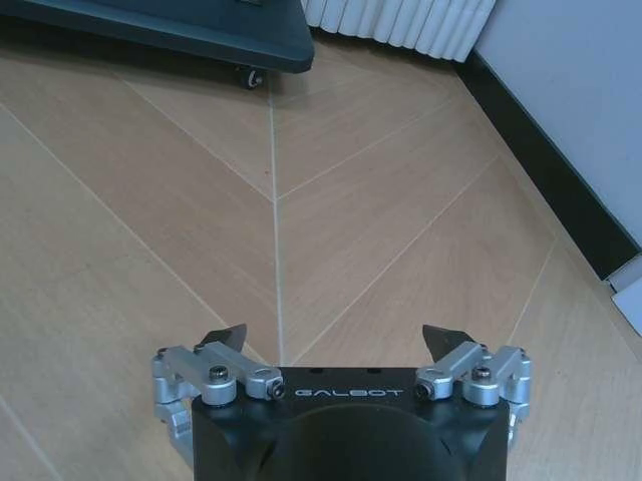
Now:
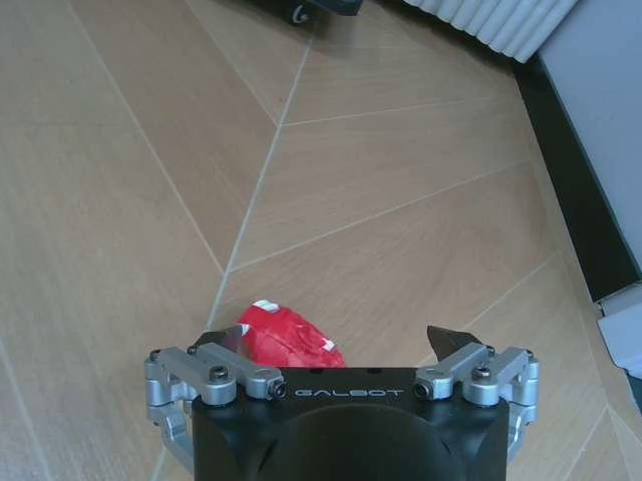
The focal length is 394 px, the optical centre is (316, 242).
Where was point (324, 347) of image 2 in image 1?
hidden
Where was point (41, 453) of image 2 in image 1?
out of view
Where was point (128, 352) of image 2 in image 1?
out of view
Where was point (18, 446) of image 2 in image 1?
out of view
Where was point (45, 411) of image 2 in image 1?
out of view
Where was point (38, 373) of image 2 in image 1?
out of view
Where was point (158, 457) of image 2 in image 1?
out of view
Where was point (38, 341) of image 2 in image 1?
out of view
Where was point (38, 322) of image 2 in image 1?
out of view
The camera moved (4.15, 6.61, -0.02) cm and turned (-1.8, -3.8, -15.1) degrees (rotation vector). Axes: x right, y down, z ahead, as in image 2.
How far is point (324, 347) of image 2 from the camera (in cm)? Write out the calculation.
Match in image 1: hidden, so can't triangulate
Estimated depth ≈ 28.0 cm
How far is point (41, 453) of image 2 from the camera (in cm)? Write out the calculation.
Match in image 1: out of view, so can't triangulate
Estimated depth ≈ 21.6 cm
